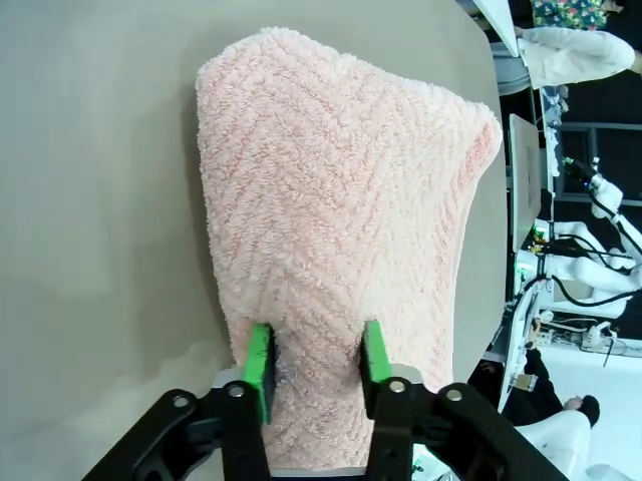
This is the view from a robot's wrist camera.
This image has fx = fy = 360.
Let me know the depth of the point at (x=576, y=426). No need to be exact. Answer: It's roughly 21 inches from the lens.
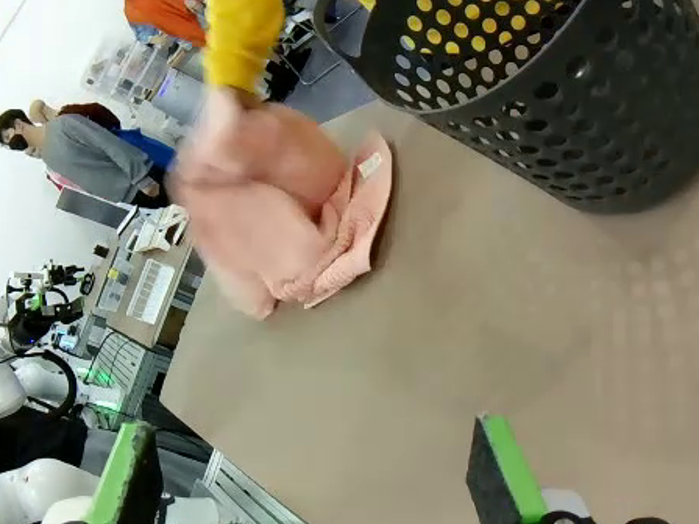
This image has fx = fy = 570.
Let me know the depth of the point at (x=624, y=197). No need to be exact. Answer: It's roughly 15 inches from the lens.
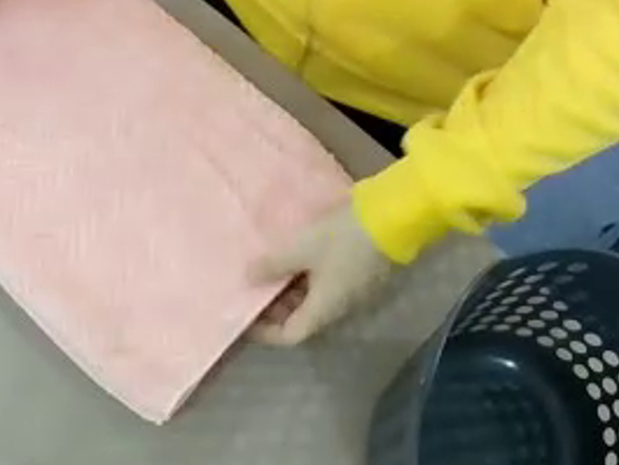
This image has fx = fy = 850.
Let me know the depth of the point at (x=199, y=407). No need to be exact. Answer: It's roughly 25 inches from the lens.
